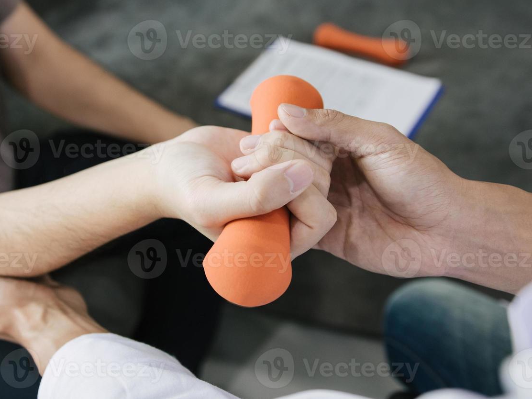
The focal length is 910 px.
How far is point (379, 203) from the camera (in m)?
0.819
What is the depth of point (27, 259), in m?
0.856
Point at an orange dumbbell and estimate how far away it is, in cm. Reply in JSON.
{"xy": [263, 235], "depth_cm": 68.0}
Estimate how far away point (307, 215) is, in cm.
71.1
